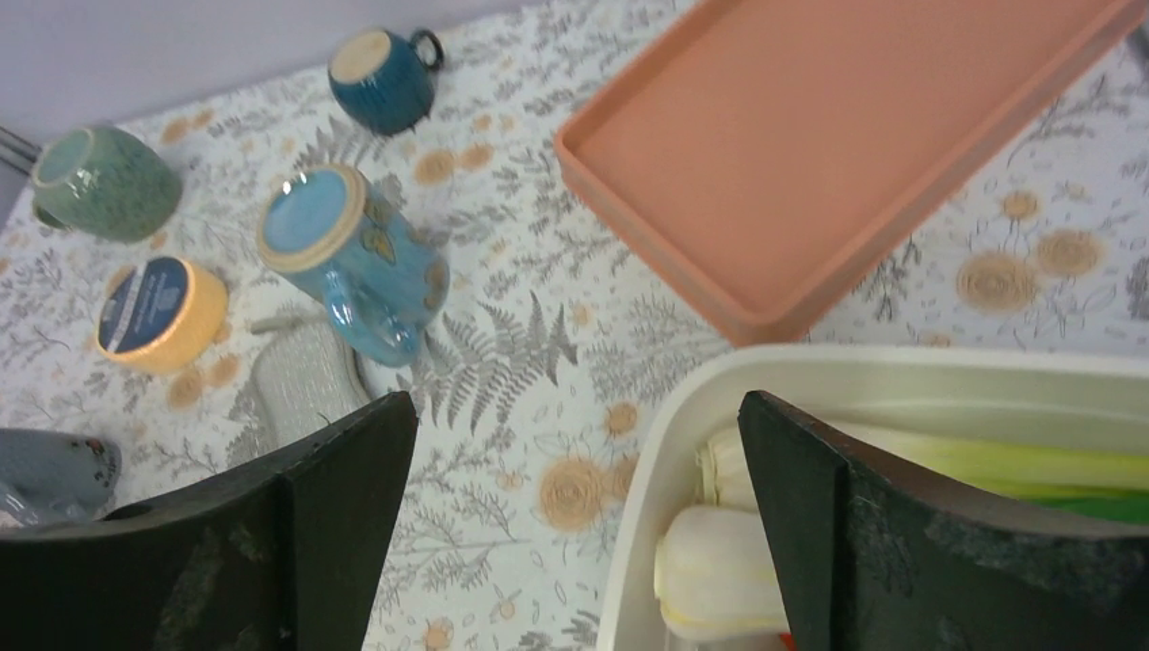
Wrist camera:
Query: For someone standing in front of the camera and facing it, is the mug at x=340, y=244 to their right or left?
[A] right [B] left
Result: [A] right
Query: With scissors working down from the picture's top, which of the black handle or the mug do they reach first?
[A] the mug [B] the black handle
Result: [B] the black handle
Query: If the robot kept only the left half of the image, would the mug still be visible?
[A] no [B] yes
Result: [B] yes
Query: Using a heat-style depth colormap where near is light and far is dark, would the mug or the black handle be the lighter patch? Pick the mug or the black handle.
[A] the black handle [B] the mug
Result: [B] the mug
Query: A rope from the camera is just long enough to reach the mug. Would it reach the black handle too?
[A] yes [B] no
Result: [B] no
